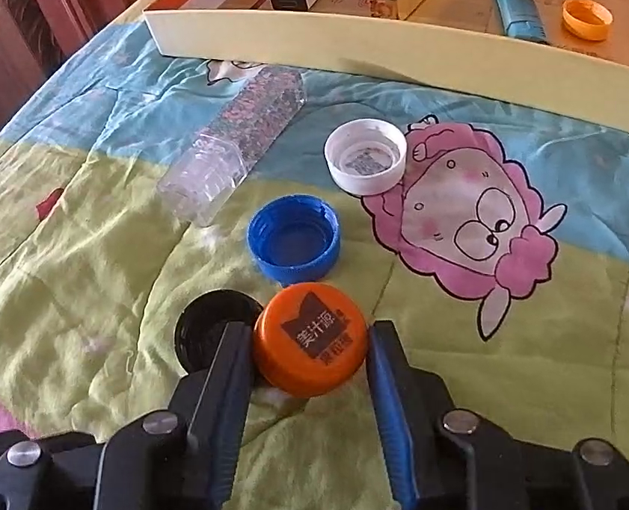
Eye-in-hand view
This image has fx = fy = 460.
Input: How much distance lies between the orange cap at (311, 346) and the open box at (428, 46), point to point?
Output: Approximately 5.4 inches.
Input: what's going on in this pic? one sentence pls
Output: A black two-jaw gripper is positioned around an orange bottle cap over cartoon-print bedding, with other caps, a clear plastic container and the edge of a cream tray or box nearby.
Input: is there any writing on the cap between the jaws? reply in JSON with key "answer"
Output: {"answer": "yes"}
Input: depth of the open box at (428, 46) relative to pixel (66, 460), how much more
Output: The gap is 4.2 inches.
Input: What's the distance to the orange cap at (311, 346) from the camera position?
Output: The camera is 4.5 inches from the orange cap at (311, 346).
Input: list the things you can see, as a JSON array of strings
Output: ["orange bottle cap", "blue bottle cap", "black bottle cap", "white bottle cap", "clear plastic bottle", "gripper jaws", "cartoon-print bedding", "cream-edged tray or box"]
